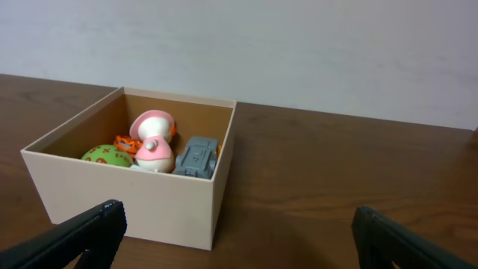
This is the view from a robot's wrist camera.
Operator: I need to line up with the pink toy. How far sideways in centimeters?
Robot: 12.9 cm left
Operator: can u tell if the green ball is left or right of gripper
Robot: Left
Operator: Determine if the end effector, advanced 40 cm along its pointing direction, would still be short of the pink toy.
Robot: No
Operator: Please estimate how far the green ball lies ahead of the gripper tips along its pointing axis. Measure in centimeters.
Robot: 18.0 cm
